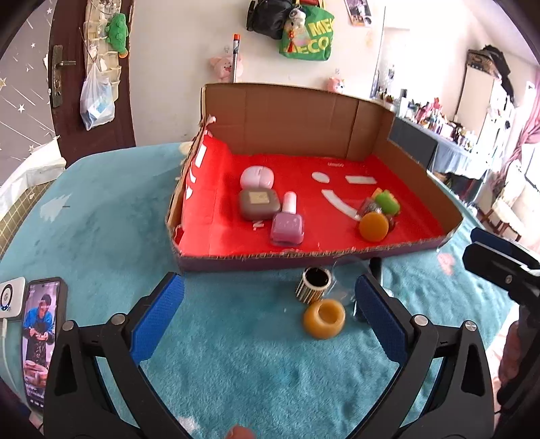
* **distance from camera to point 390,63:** 44.0 in
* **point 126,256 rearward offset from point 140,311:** 4.7 in
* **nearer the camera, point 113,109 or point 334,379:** point 334,379
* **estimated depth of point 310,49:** 36.7 in
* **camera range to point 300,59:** 42.8 in
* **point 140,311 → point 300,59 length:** 59.1 in
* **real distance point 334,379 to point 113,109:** 45.2 in
